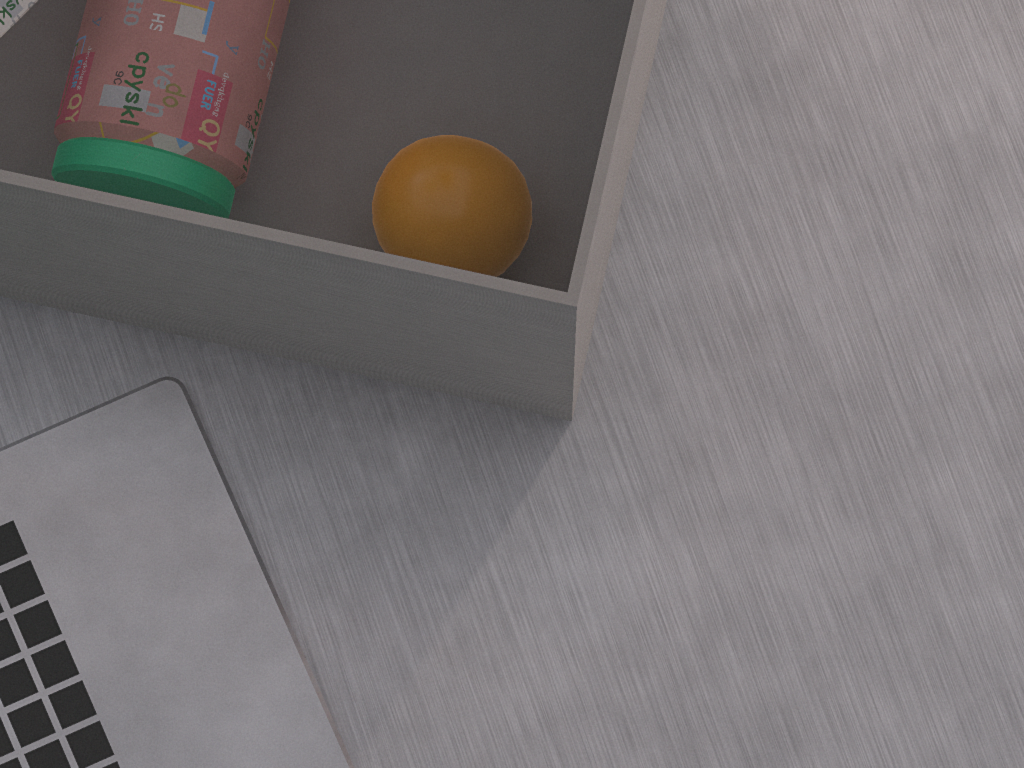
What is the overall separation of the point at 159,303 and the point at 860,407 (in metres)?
0.308

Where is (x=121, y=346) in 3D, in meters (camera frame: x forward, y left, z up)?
(1.781, 0.171, 0.016)

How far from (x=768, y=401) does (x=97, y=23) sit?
1.092 feet

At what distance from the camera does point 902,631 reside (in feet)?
5.752

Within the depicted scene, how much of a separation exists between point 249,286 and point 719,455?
239mm

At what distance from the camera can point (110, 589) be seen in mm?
1747

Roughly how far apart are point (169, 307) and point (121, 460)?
7.6 centimetres

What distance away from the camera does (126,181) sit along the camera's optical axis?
172.2cm

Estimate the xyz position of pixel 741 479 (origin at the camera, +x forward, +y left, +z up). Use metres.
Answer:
(1.767, -0.100, -0.041)

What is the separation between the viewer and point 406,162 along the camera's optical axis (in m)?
1.734

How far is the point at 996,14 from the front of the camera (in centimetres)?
181.1

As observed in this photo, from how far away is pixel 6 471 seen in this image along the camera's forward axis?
1.758m

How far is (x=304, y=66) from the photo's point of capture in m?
1.804

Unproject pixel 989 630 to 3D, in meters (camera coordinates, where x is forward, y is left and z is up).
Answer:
(1.753, -0.206, -0.106)

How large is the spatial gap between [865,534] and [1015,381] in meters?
0.095

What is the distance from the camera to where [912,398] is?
177.5 centimetres

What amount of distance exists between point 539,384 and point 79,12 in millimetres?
280

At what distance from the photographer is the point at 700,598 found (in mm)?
1757
